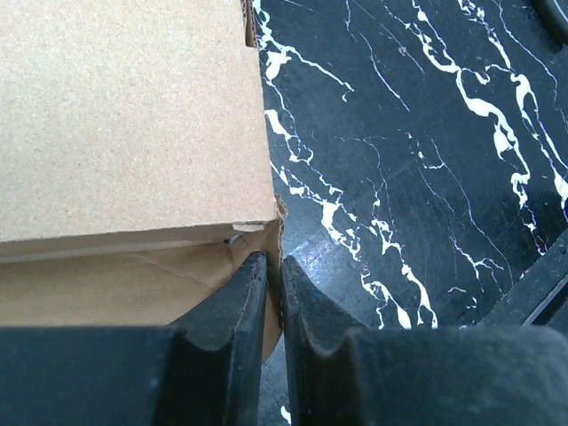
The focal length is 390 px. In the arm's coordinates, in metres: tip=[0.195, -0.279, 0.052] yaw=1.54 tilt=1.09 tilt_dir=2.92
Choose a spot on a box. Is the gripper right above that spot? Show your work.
Box: at (90, 155)
Spot straight below the gripper: (271, 262)
Error right in the image ~ -0.065 m
Error up in the image ~ 0.030 m
Image right, in the arm's axes = (cos(yaw), sin(yaw)) = (cos(1.54), sin(1.54)) = (0.031, 1.000)
Image up, in the arm's axes = (-sin(yaw), cos(yaw)) = (-1.000, 0.031)
Move = error right * image right + error up * image up = -0.065 * (0.031, 1.000) + 0.030 * (-1.000, 0.031) = (-0.032, -0.064) m
Target = tip + move = (0.195, -0.279) + (-0.032, -0.064) = (0.163, -0.343) m
Distance to move = sqrt((-0.032)**2 + (-0.064)**2) = 0.072 m
Lined up (within 0.02 m)? 0.072 >= 0.02, so no
